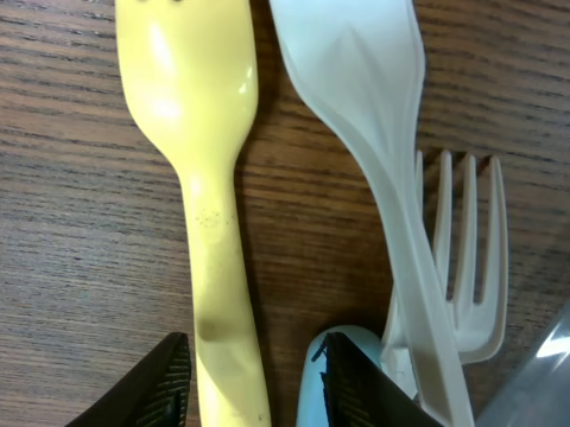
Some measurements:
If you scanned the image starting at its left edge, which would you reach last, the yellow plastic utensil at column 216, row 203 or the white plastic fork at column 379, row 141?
the white plastic fork
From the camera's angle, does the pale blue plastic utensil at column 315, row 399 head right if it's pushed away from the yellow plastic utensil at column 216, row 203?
yes
